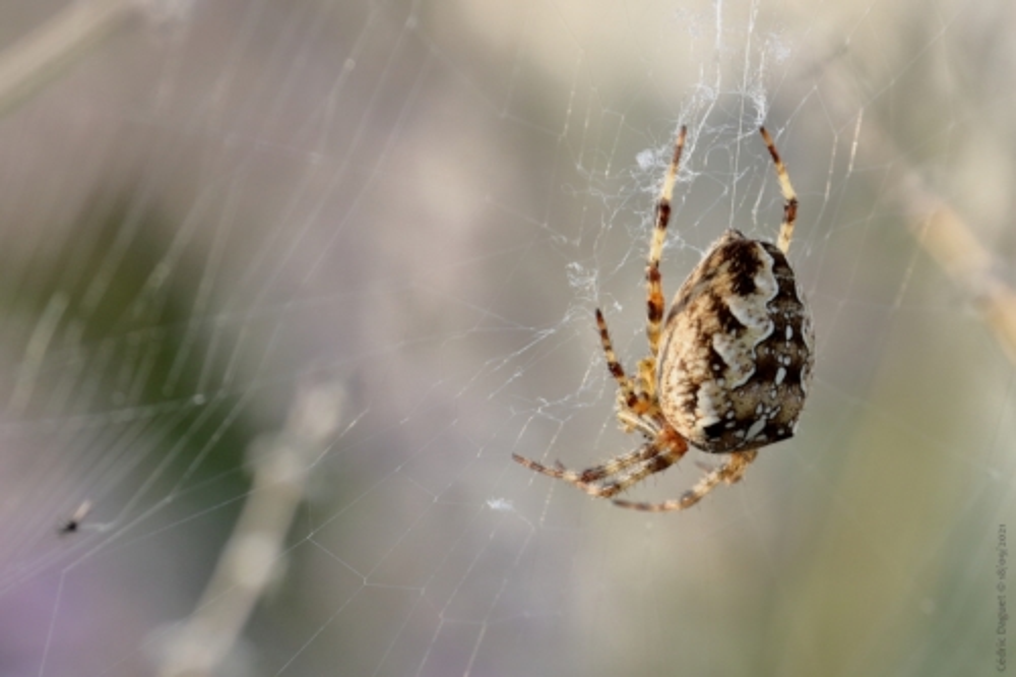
will need to grip the spider at 708,358, how wide is it
1.4 cm
